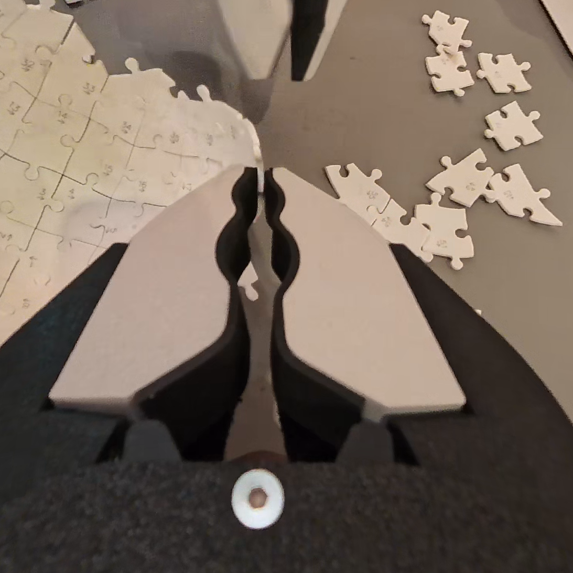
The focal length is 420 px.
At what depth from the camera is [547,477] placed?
0.063 meters

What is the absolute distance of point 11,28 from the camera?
0.444 ft

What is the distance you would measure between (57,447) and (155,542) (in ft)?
0.067

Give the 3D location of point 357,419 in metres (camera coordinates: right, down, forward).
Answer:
(0.011, 0.019, 0.071)

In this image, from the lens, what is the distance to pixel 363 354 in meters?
0.075

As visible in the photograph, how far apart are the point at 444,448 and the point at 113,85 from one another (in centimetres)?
17.4

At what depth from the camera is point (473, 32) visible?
0.863 feet

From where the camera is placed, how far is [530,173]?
244 mm

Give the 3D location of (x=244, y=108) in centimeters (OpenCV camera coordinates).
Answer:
(-2.4, -10.3, 22.4)

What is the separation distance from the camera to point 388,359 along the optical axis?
74mm

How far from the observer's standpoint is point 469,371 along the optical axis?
74 millimetres

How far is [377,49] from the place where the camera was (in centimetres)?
24.8

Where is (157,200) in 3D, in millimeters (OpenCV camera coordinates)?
(-58, -40, 182)

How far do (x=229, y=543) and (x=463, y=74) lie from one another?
28.2 centimetres

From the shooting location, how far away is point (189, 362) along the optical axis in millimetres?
71

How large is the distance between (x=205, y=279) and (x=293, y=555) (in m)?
0.048
